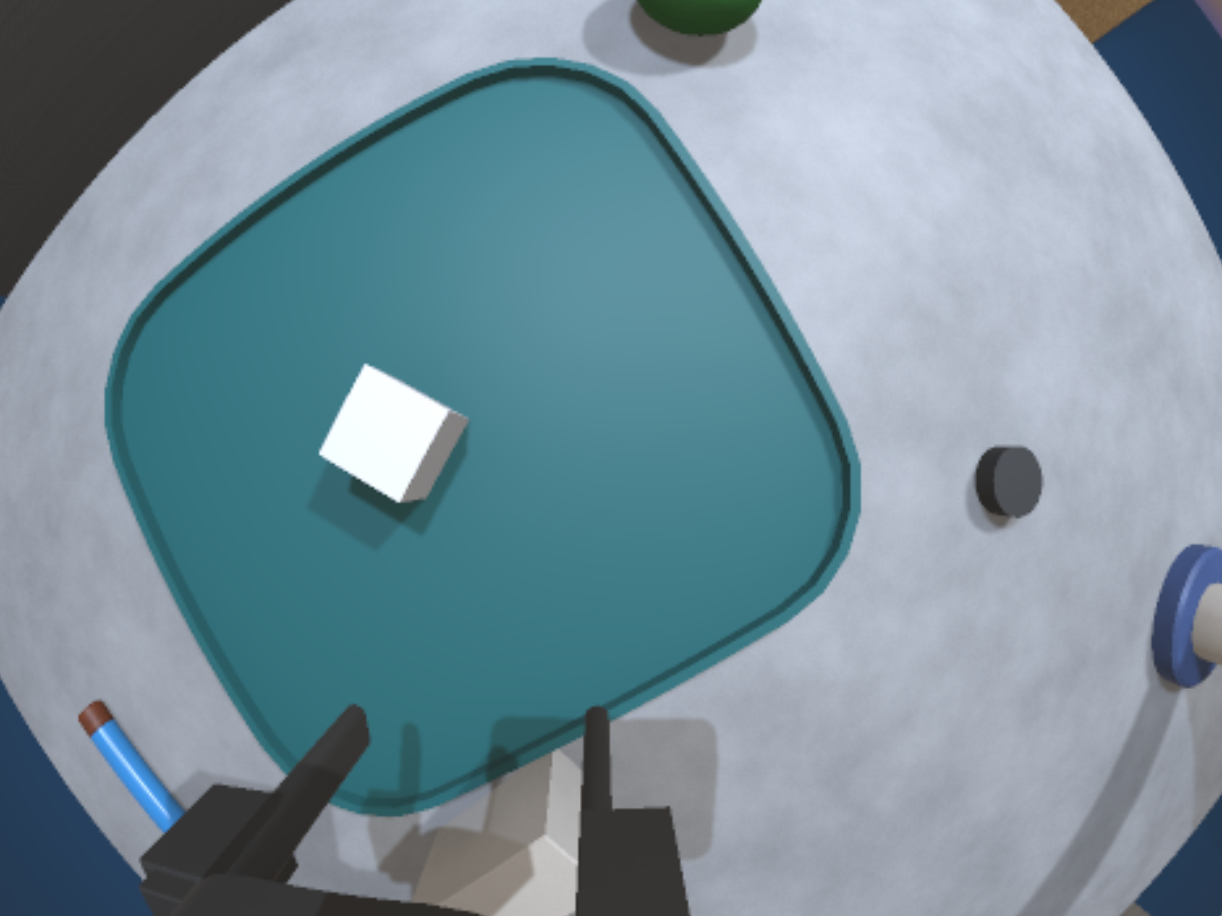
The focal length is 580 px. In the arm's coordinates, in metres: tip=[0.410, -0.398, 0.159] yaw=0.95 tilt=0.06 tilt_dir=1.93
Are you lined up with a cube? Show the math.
Cube: pixel (393, 435)
Going straight down, the gripper lands at: (501, 659)
Offset right in the image: about -0.026 m
Offset up in the image: about 0.084 m
Image right, in the arm's axes = (cos(yaw), sin(yaw)) = (cos(0.95), sin(0.95)) = (0.582, 0.813)
Image up, in the arm's axes = (-sin(yaw), cos(yaw)) = (-0.813, 0.582)
Move = offset right * image right + offset up * image up = -0.026 * (0.582, 0.813) + 0.084 * (-0.813, 0.582) = (-0.083, 0.028) m
Target = tip + move = (0.410, -0.398) + (-0.083, 0.028) = (0.327, -0.370) m
Distance to move = sqrt((-0.083)^2 + 0.028^2) = 0.088 m
Lined up (within 0.02 m)? 0.088 >= 0.02, so no
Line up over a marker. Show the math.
Marker: pixel (129, 765)
Going straight down, the gripper lands at: (501, 659)
Offset right in the image: about -0.200 m
Offset up in the image: about -0.057 m
Image right, in the arm's axes = (cos(yaw), sin(yaw)) = (cos(0.95), sin(0.95)) = (0.582, 0.813)
Image up, in the arm's axes = (-sin(yaw), cos(yaw)) = (-0.813, 0.582)
Move = offset right * image right + offset up * image up = -0.200 * (0.582, 0.813) + (-0.057) * (-0.813, 0.582) = (-0.070, -0.196) m
Target = tip + move = (0.410, -0.398) + (-0.070, -0.196) = (0.340, -0.594) m
Distance to move = sqrt((-0.070)^2 + (-0.196)^2) = 0.208 m
Lined up to begin with (within 0.02 m)? 0.208 >= 0.02, so no
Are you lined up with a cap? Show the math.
Cap: pixel (1008, 480)
Going straight down, the gripper lands at: (501, 659)
Offset right in the image: about 0.213 m
Offset up in the image: about 0.065 m
Image right, in the arm's axes = (cos(yaw), sin(yaw)) = (cos(0.95), sin(0.95)) = (0.582, 0.813)
Image up, in the arm's axes = (-sin(yaw), cos(yaw)) = (-0.813, 0.582)
Move = offset right * image right + offset up * image up = 0.213 * (0.582, 0.813) + 0.065 * (-0.813, 0.582) = (0.071, 0.211) m
Target = tip + move = (0.410, -0.398) + (0.071, 0.211) = (0.481, -0.187) m
Distance to move = sqrt(0.071^2 + 0.211^2) = 0.223 m
Lined up (within 0.02 m)? 0.223 >= 0.02, so no
